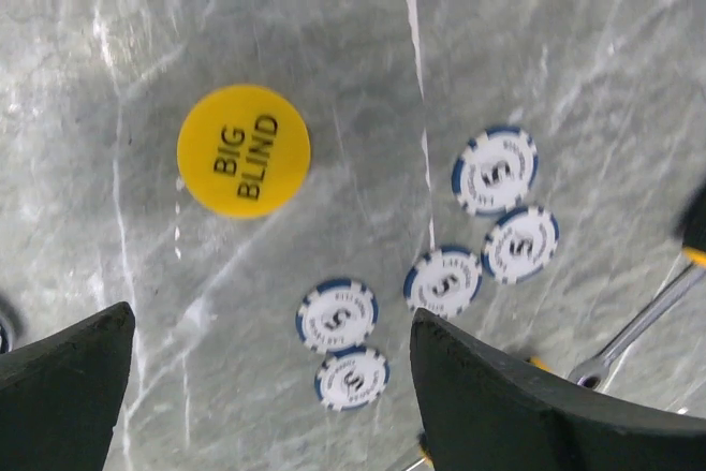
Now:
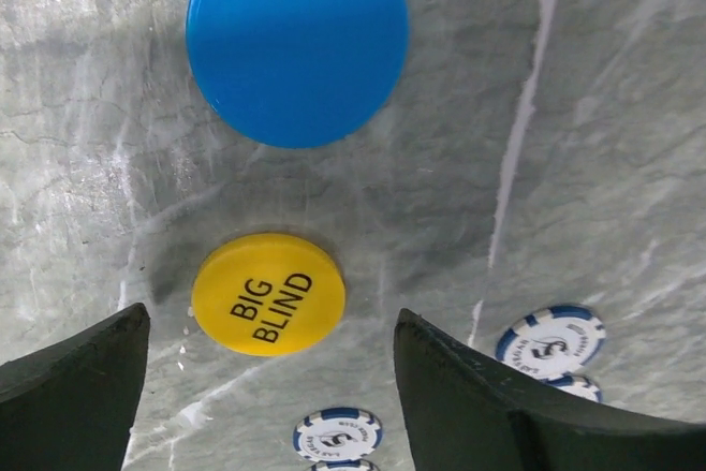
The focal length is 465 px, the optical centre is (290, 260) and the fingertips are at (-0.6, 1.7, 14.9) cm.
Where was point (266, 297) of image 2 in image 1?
[241, 146]
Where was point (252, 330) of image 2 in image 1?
[236, 188]
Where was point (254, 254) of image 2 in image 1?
[223, 102]
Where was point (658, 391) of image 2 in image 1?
[602, 212]
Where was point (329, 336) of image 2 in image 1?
[305, 191]
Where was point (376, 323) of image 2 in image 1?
[342, 172]
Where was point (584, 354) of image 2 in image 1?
[526, 176]
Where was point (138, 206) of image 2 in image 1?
[120, 74]
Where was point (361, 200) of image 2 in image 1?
[301, 40]
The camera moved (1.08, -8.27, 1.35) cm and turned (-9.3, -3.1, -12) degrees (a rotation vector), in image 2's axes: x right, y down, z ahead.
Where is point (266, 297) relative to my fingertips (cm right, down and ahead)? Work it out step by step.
Match in image 1: (241, 146)
Lens distortion: small
With the camera's turn undone = (241, 146) rotated by (9.3, 3.1, 12) degrees = (298, 57)
Parallax in y = 57 - 297 = -240 px
Pixels from centre = 57 - 260 = -203 px
Depth = (focal length * move down - pixels from centre * move ahead) / parallax = (465 * (-8.27) - (-203) * 1.35) / (-240) = (-3845.55 - (-274.05)) / (-240) = -3571.5 / (-240) = 14.9 cm
Right of the camera = (x - centre x) * depth / focal length = (266 - 290) * 14.9 / 465 = -0.8 cm
Down from the camera = (y - centre y) * depth / focal length = (297 - 260) * 14.9 / 465 = 1.2 cm
From the fingertips = (right, down, depth) - fingertips = (-0.8, 1.2, 14.9) - (-0.6, 1.7, 14.9) = (-0.2, -0.5, 0.0) cm
Would closing now pinch that exact spot? yes
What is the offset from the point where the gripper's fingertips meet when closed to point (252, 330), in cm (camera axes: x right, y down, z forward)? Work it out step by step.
Match in image 1: (236, 188)
Lens distortion: small
With the camera's turn undone = (236, 188) rotated by (9.3, 3.1, 12) degrees = (284, 101)
Parallax in y = 101 - 330 = -229 px
Pixels from centre = 101 - 260 = -159 px
Depth = (focal length * move down - pixels from centre * move ahead) / parallax = (465 * (-8.27) - (-159) * 1.35) / (-229) = (-3845.55 - (-214.65)) / (-229) = -3630.9 / (-229) = 15.9 cm
Right of the camera = (x - centre x) * depth / focal length = (252 - 290) * 15.9 / 465 = -1.3 cm
Down from the camera = (y - centre y) * depth / focal length = (330 - 260) * 15.9 / 465 = 2.4 cm
From the fingertips = (right, down, depth) - fingertips = (-1.3, 2.4, 15.9) - (-0.6, 1.7, 14.9) = (-0.7, 0.7, 1.0) cm
Would closing now pinch that exact spot? maybe
